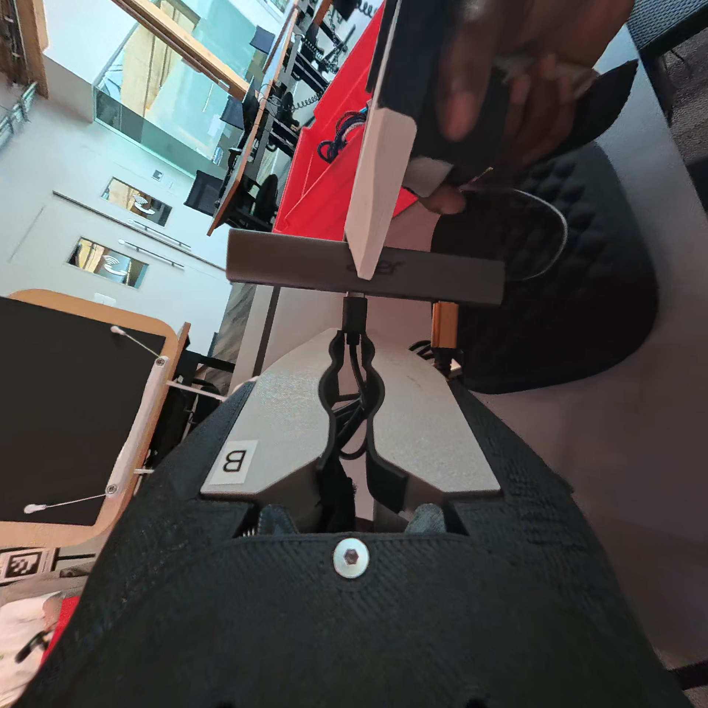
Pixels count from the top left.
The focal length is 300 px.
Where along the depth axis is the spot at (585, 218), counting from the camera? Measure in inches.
Approximately 6.7 inches.
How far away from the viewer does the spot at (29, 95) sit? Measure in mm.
The camera is 3727 millimetres from the spot at (29, 95).
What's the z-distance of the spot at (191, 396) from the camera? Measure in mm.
Around 1692 millimetres.
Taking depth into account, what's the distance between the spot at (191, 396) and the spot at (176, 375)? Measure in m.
Roughly 0.144 metres.
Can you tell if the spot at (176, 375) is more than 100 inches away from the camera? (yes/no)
no
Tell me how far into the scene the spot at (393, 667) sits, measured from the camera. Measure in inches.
It's 1.5 inches away.
